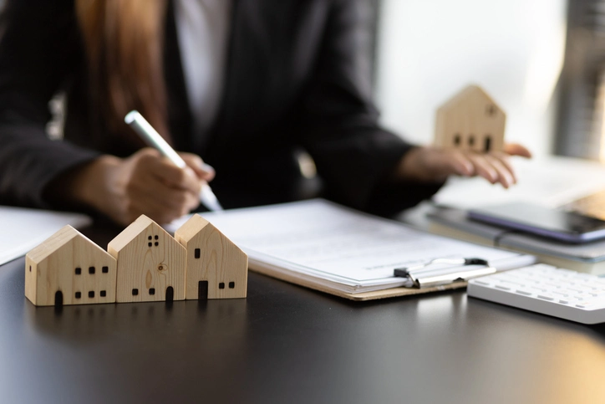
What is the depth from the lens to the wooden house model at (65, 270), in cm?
121.7
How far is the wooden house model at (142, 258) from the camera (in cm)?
123.2
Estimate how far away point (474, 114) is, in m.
1.558
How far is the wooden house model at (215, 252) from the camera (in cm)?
125.2
